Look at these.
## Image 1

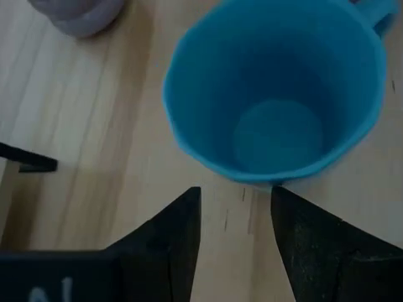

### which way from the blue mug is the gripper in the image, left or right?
left

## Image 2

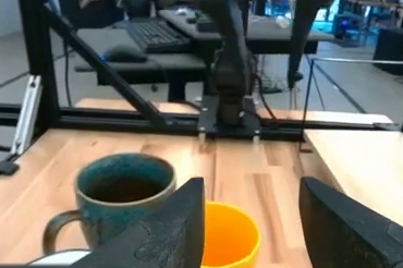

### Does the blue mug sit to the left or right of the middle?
left

